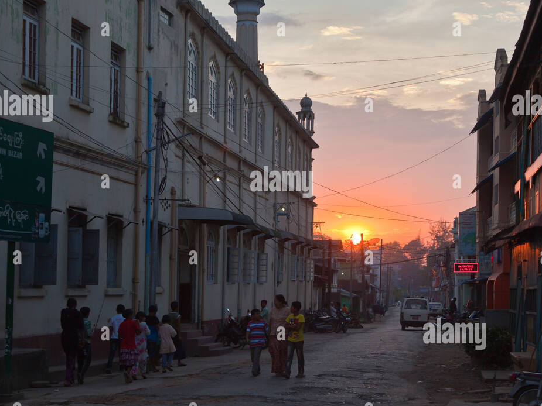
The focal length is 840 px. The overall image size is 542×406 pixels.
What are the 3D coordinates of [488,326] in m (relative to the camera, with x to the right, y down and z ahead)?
(5.80, 3.30, 22.31)

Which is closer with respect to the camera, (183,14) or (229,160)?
(183,14)

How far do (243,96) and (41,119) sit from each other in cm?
1797

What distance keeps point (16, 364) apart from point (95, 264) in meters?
5.01

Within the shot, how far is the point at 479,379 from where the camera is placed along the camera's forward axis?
19.2 meters

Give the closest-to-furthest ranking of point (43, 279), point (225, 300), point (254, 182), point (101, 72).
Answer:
point (43, 279) → point (101, 72) → point (225, 300) → point (254, 182)

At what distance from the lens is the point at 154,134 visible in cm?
2524

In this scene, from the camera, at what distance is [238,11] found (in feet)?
150

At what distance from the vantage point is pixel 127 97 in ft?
77.1

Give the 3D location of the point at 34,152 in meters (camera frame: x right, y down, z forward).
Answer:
(-4.11, -0.88, 14.70)

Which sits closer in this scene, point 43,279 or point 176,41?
point 43,279

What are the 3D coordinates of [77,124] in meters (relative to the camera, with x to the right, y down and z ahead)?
(-4.69, -1.89, 20.42)

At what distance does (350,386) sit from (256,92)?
23.8 metres

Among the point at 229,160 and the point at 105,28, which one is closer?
the point at 105,28

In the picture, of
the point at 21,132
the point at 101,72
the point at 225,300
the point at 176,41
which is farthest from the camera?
the point at 225,300

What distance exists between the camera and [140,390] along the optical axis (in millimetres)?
15811

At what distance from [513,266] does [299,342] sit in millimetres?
9631

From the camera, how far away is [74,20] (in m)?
20.7

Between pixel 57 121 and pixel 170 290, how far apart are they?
8.91 metres

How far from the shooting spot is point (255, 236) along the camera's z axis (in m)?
38.2

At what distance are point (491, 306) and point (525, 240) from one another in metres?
15.9

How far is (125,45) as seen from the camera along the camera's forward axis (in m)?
23.4

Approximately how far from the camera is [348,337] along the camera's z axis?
3963cm
